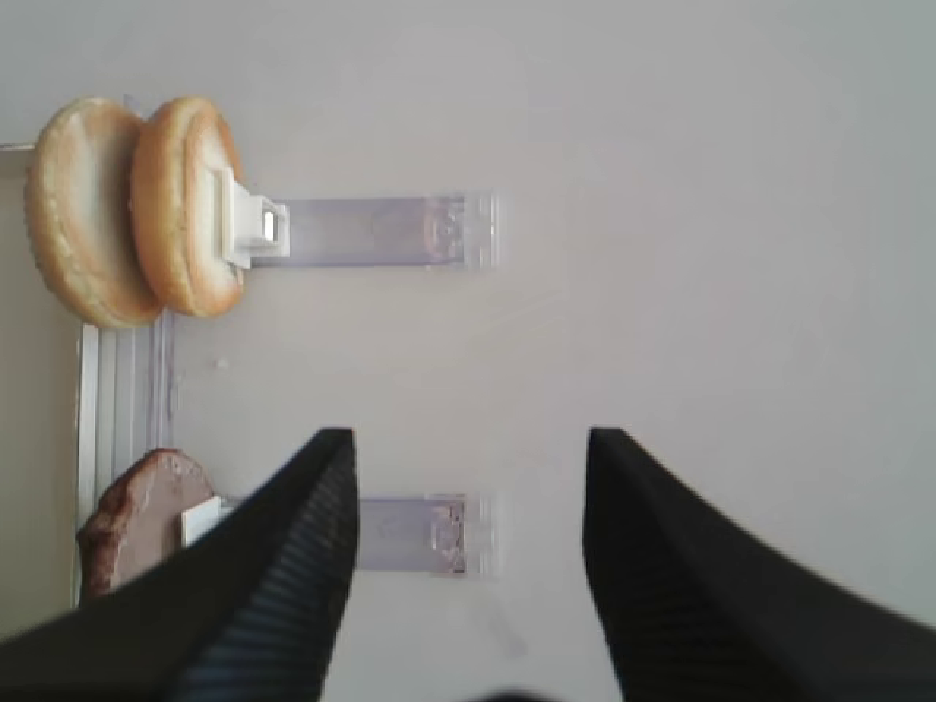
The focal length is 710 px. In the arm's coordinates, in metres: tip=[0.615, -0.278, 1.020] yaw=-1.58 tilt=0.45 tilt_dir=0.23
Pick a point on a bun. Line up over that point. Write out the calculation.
Bun: at (186, 145)
Where the gripper would land: (519, 409)
Offset right in the picture ≈ -0.123 m
Offset up in the picture ≈ 0.103 m
Picture right, in the arm's axes = (cos(yaw), sin(yaw)) = (cos(-1.58), sin(-1.58)) = (-0.009, -1.000)
Picture up, in the arm's axes = (-sin(yaw), cos(yaw)) = (1.000, -0.009)
Move = offset right * picture right + offset up * picture up = -0.123 * (-0.009, -1.000) + 0.103 * (1.000, -0.009) = (0.104, 0.122) m
Goal = tip + move = (0.615, -0.278) + (0.104, 0.122) = (0.719, -0.156) m
Length of the move = sqrt(0.104^2 + 0.122^2) = 0.160 m
Lined up before moving (within 0.02 m)? 0.160 >= 0.02, so no
